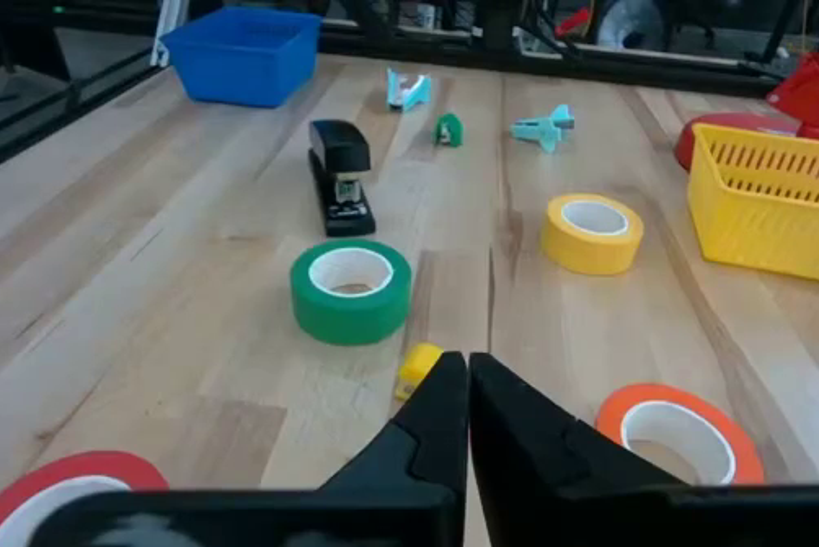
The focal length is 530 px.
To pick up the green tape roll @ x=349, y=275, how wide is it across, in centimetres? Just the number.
5.8
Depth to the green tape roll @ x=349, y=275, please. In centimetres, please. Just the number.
29.8
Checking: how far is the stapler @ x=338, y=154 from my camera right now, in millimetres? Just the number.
322
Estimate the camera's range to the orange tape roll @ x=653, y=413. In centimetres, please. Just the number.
22.4
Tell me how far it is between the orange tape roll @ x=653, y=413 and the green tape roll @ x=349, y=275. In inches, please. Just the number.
6.7
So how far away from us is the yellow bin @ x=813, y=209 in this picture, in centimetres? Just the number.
30.4
